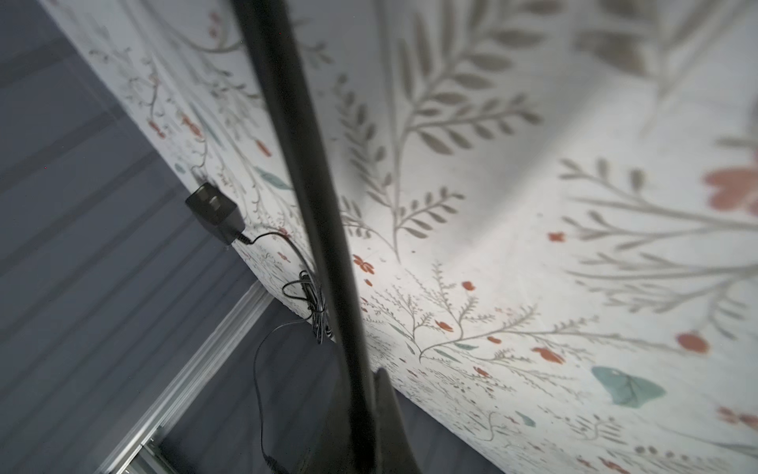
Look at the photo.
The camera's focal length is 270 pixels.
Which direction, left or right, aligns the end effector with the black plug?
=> left
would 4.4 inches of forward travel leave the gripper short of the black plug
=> yes
